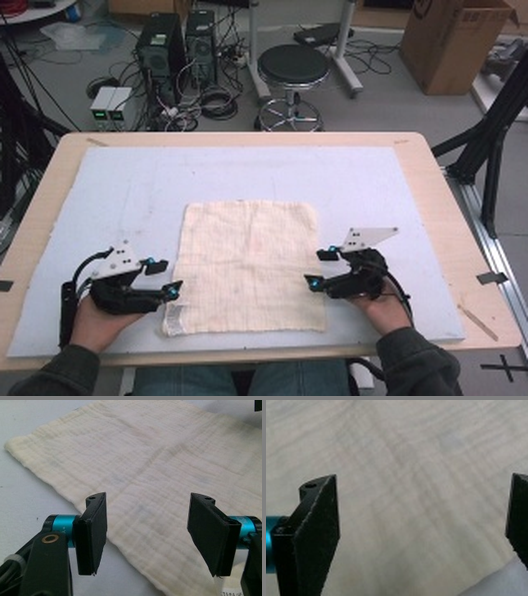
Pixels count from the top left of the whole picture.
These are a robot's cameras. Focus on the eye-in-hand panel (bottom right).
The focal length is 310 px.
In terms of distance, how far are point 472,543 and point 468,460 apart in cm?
4.9

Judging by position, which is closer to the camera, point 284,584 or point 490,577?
point 284,584

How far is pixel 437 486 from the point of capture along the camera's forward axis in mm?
159

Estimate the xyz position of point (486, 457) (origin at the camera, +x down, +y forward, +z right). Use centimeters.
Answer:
(-2.2, 16.6, 4.9)

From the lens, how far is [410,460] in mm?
170

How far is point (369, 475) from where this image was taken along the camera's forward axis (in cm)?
16.8

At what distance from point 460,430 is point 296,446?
100 millimetres

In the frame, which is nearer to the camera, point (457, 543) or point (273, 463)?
point (457, 543)

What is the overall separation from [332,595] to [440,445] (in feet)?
0.324

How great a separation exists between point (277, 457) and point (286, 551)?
13.3 cm

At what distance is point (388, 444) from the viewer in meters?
0.179

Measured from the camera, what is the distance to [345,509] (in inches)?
6.15

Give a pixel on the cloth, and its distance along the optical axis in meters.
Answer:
(410, 422), 0.188 meters

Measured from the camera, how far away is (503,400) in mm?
190

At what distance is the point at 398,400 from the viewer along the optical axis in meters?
0.201

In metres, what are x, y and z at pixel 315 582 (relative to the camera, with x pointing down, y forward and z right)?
(0.020, 0.074, -0.020)

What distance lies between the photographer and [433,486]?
15.9 cm

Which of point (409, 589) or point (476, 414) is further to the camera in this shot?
point (476, 414)
